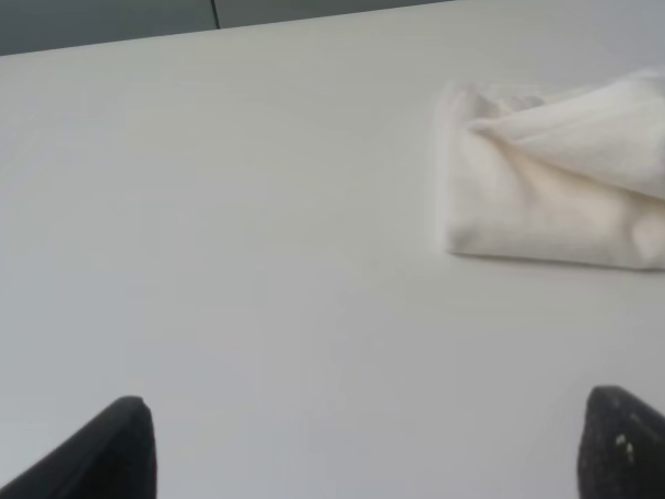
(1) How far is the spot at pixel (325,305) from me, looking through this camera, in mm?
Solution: 420 millimeters.
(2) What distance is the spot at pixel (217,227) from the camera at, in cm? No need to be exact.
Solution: 47 centimeters.
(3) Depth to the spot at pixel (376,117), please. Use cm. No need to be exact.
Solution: 54 centimeters.
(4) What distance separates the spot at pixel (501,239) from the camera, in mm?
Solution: 445 millimeters.
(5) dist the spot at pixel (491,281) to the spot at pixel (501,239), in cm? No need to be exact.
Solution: 3 centimeters.
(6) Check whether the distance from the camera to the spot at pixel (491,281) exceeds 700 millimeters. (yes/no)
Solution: No.
